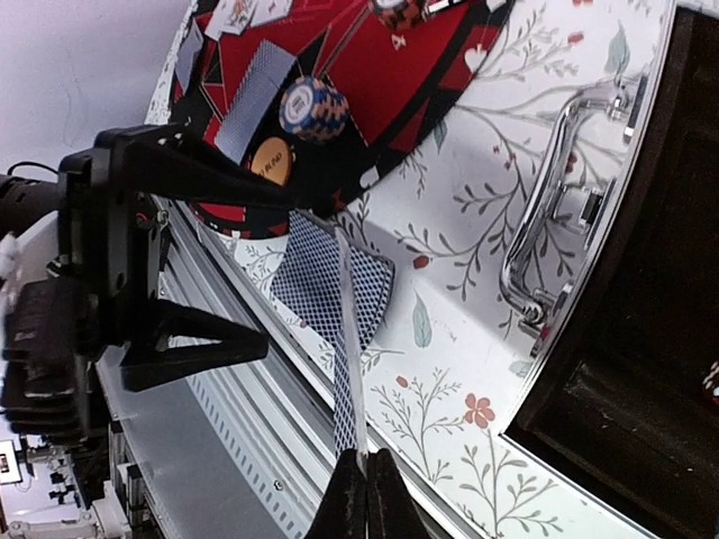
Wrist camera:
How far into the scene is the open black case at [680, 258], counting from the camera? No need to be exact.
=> 5 inches.
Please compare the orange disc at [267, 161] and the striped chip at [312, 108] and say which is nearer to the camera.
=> The striped chip.
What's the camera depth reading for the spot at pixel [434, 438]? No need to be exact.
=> 8 inches.
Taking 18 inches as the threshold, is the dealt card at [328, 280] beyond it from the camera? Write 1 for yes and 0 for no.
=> 0
